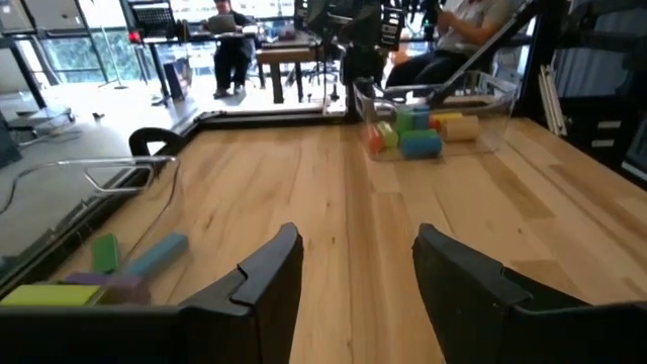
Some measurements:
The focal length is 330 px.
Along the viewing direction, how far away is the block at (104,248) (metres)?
0.365

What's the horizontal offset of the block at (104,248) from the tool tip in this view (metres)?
left 0.261

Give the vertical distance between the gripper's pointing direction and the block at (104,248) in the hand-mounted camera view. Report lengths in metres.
down 0.136

